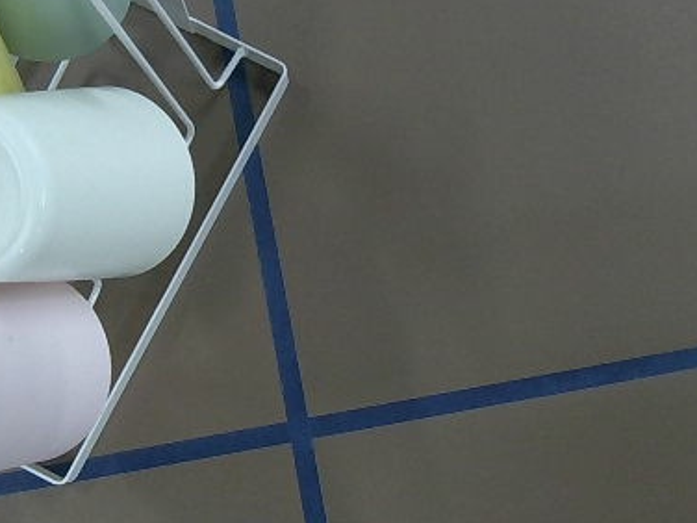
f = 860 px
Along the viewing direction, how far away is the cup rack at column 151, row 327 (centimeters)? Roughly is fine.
41 cm

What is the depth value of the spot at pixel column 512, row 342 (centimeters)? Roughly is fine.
41 cm

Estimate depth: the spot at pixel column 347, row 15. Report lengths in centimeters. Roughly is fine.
44 cm

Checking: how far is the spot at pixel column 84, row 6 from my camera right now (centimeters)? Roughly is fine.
31 cm

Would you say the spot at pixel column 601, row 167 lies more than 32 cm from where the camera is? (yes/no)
yes

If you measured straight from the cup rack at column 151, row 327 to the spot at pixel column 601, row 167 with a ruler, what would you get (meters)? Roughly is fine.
0.23 m

